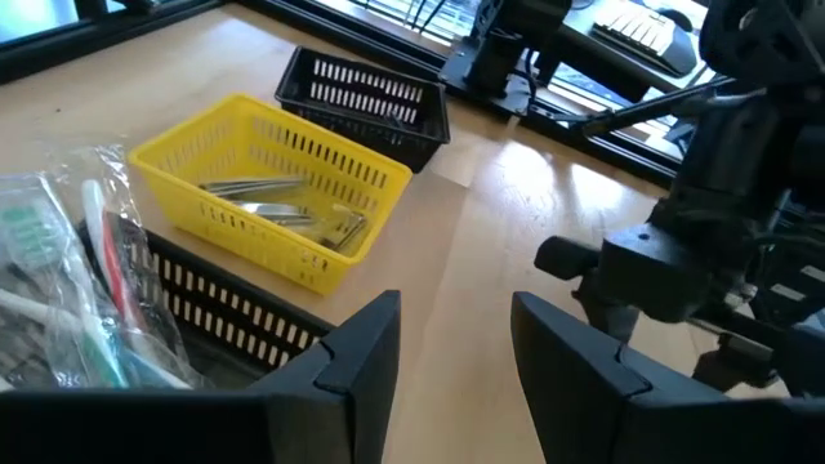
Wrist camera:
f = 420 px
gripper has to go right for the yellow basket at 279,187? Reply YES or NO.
NO
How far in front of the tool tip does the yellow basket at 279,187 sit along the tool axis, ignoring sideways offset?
22.3 cm ahead.
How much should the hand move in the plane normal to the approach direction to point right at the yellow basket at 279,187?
Move the gripper 11.8 cm left and 2.0 cm down.
